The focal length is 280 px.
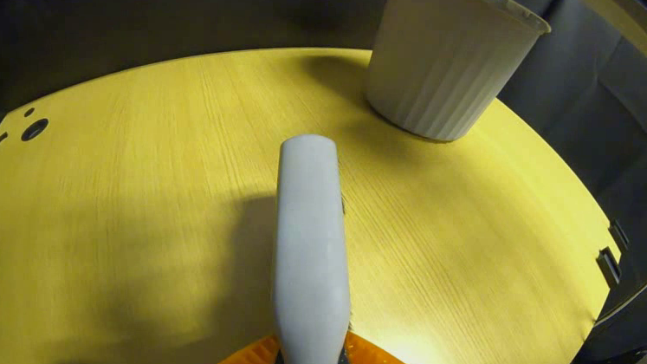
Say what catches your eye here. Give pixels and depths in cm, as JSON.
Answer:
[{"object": "small grey broom", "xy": [308, 237], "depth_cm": 11.1}, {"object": "ribbed white garbage bin", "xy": [444, 55], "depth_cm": 19.5}, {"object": "yellow desktop", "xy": [125, 237], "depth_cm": 15.3}]

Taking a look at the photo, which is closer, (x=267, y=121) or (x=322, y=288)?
(x=322, y=288)

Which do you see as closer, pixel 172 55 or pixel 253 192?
pixel 253 192

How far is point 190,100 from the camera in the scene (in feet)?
0.86

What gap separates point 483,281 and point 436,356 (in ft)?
0.26

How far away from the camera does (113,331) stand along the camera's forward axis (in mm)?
110

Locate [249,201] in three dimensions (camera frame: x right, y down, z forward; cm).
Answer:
(-5.3, 1.5, 19.3)

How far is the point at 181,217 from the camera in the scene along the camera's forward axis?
0.18 meters

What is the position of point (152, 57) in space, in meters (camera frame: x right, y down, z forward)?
(-0.225, -0.199, 0.288)

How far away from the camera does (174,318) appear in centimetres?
12.9

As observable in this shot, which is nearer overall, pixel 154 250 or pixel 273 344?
pixel 273 344

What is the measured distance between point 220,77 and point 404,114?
219 mm

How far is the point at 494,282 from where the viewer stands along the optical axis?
181 mm

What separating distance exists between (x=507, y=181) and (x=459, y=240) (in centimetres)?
13.0

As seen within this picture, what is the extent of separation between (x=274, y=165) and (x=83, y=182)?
0.17 m

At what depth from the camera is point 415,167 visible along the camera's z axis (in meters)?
0.25

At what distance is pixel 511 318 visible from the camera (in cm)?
16.1

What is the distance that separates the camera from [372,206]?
0.21 m
